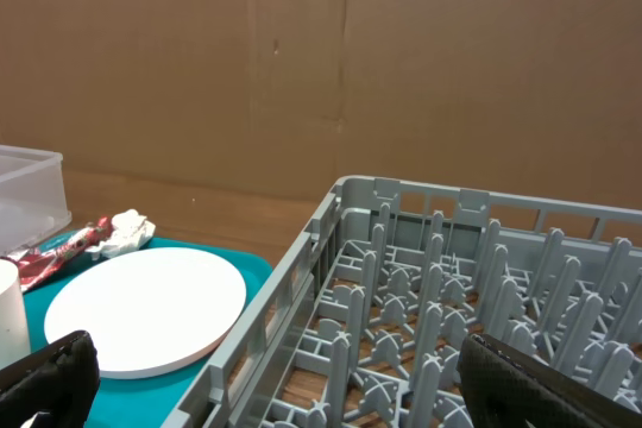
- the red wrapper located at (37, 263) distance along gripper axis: 29.4 centimeters
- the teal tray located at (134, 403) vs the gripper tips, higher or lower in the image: lower
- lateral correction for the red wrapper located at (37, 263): left
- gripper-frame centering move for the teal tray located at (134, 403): left by 11.2 centimeters / down by 18.7 centimeters
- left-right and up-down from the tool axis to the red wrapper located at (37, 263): left by 27.3 centimeters / down by 16.0 centimeters
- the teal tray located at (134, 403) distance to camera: 29.7 centimeters
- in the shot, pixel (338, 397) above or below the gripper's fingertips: below
